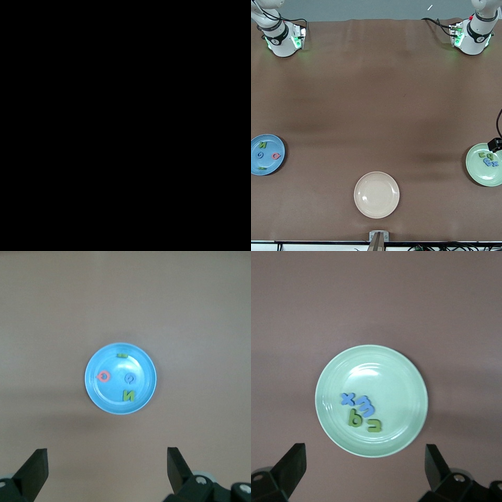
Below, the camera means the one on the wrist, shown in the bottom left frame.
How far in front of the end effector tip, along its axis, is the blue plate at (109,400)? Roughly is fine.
41 centimeters

